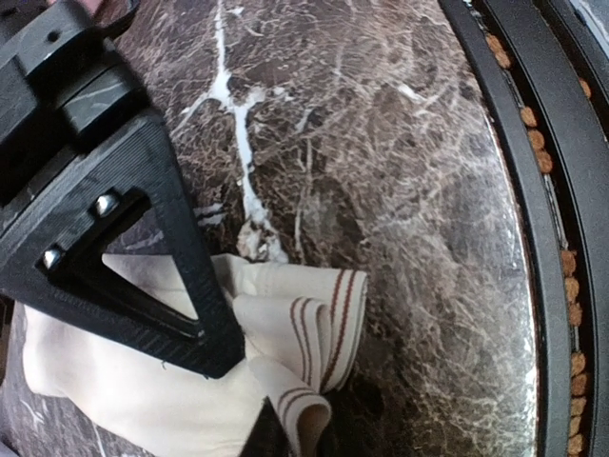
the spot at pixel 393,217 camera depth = 10.3 cm.
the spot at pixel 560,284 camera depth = 7.5 cm.
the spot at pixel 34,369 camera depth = 14.6 cm.
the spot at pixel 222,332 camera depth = 9.1 cm.
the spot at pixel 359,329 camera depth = 9.8 cm.
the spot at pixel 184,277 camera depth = 8.2 cm.
